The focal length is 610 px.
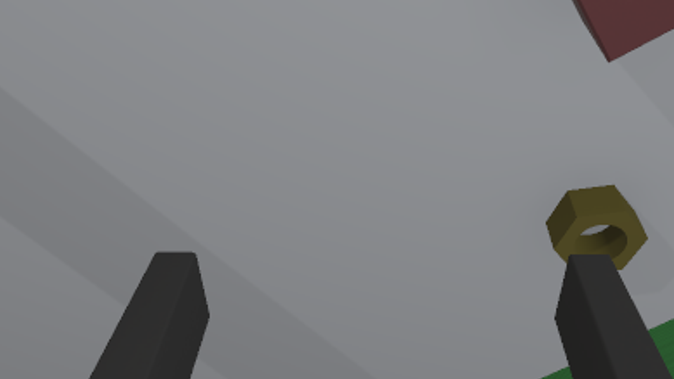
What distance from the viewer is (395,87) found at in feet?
0.72

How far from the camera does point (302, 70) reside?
0.719ft

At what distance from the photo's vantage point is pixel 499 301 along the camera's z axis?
287 mm

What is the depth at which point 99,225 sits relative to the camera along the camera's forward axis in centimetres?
27.5

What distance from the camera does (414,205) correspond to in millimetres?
254

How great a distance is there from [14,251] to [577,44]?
10.10 inches

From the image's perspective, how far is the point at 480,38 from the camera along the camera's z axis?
0.674ft

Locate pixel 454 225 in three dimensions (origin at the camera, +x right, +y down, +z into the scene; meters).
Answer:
(0.051, 0.016, 0.260)

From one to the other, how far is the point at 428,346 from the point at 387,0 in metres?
0.18

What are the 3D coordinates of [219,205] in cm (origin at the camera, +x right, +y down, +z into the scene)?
(-4.9, 0.6, 26.3)

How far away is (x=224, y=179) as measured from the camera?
253 mm

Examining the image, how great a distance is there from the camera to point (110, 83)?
9.04 inches

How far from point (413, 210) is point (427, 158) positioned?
2.7 centimetres

